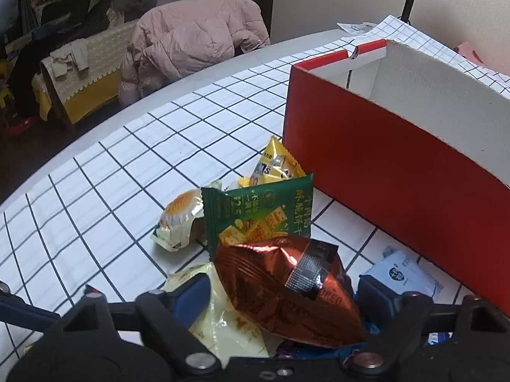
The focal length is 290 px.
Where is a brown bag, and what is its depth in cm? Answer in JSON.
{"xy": [288, 292], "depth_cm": 11.8}
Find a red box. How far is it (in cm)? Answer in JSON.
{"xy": [426, 196], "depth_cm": 18.8}
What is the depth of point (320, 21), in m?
1.003
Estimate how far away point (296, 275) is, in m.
0.121
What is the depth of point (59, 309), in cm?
16.0
